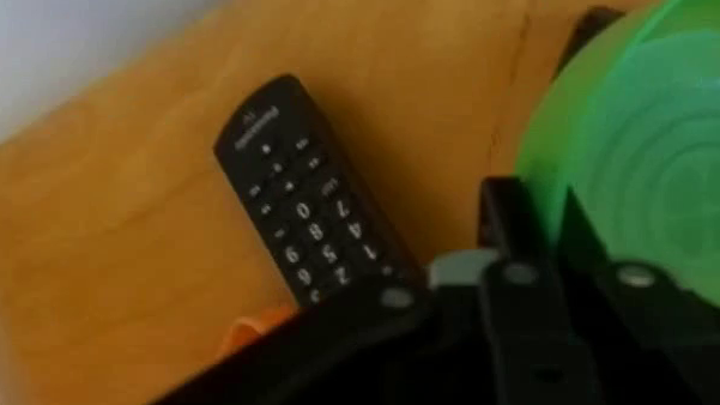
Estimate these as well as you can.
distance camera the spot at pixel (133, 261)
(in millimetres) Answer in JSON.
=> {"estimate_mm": 432}
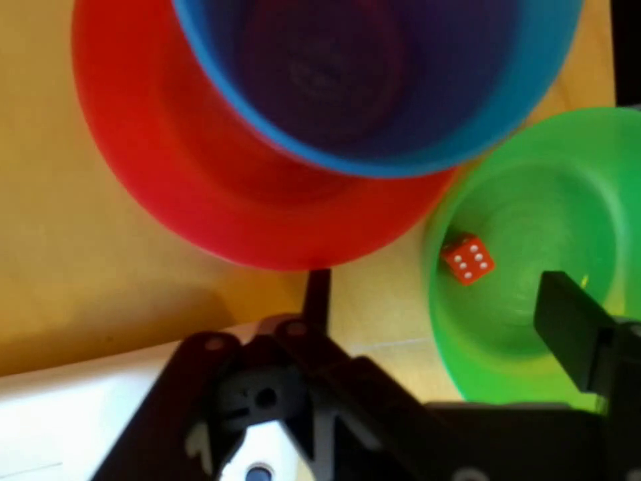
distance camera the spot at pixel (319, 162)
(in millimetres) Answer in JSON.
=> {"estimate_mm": 91}
